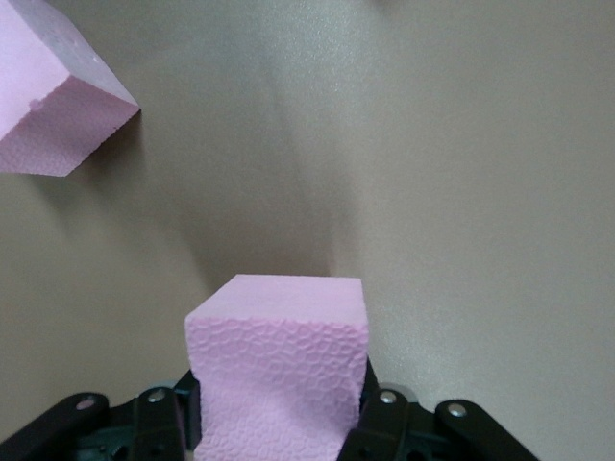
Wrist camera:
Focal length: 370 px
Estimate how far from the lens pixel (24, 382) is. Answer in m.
0.226 metres
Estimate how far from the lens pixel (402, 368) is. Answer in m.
0.217 metres
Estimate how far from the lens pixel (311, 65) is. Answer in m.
0.200 metres
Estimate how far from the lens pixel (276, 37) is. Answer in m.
0.199 metres
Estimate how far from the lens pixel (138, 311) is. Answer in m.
0.218 metres
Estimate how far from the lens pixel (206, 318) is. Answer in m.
0.117 metres
